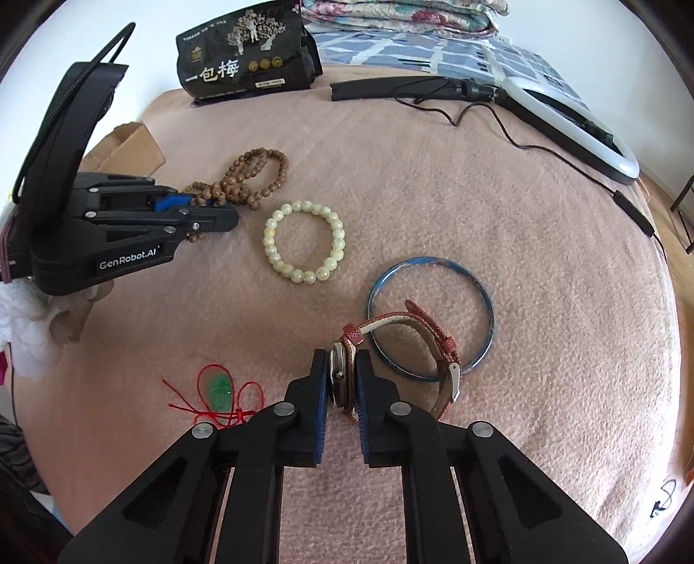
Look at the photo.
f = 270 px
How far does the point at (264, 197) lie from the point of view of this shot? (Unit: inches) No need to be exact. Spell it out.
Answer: Seven inches
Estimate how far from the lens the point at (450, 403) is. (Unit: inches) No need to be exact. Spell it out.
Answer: Four inches
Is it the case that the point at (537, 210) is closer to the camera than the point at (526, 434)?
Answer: No
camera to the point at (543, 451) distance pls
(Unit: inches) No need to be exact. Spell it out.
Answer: Four inches
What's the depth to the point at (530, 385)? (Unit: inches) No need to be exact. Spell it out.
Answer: Four inches
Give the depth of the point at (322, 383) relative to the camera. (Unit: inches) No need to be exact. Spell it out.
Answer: Four inches
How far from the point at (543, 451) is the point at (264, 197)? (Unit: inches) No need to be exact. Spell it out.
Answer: Ten inches
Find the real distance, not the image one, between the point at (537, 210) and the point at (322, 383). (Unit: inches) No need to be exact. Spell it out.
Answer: Eight inches
